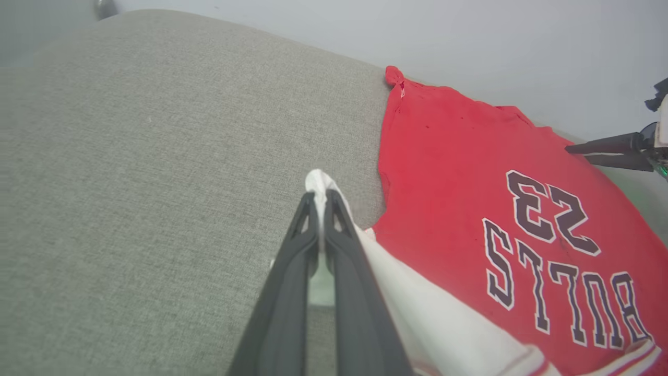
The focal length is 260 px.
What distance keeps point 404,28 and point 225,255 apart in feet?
1.826

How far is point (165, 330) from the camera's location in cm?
13.7

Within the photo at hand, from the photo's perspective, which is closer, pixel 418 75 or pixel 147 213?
pixel 147 213

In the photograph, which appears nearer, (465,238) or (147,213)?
(147,213)

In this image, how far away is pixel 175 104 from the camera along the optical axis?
23.3cm

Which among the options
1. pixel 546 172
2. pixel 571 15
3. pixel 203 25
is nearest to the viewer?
pixel 546 172

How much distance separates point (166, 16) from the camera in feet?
1.191

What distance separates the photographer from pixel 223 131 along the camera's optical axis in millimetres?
224

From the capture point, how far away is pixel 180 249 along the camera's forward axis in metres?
0.160

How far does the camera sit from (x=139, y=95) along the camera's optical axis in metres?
0.229

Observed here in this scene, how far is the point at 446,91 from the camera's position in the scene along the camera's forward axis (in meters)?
0.382

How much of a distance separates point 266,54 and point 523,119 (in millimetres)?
389

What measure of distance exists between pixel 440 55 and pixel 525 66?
0.594 ft

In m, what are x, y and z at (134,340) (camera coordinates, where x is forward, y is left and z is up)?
(0.132, 0.106, -0.088)

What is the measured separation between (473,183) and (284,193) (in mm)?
185

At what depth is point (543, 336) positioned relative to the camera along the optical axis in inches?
6.97

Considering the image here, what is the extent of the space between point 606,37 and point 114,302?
2.665 ft

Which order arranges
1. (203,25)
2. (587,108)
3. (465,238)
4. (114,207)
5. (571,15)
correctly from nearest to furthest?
(114,207) → (465,238) → (203,25) → (571,15) → (587,108)

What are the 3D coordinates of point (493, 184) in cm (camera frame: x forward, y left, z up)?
(26.0, -16.4, -0.7)

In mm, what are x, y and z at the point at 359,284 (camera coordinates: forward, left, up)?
(64, -7, -27)

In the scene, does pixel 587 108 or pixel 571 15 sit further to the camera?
pixel 587 108

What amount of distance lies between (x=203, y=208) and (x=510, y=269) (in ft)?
0.788

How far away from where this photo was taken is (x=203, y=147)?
0.684ft
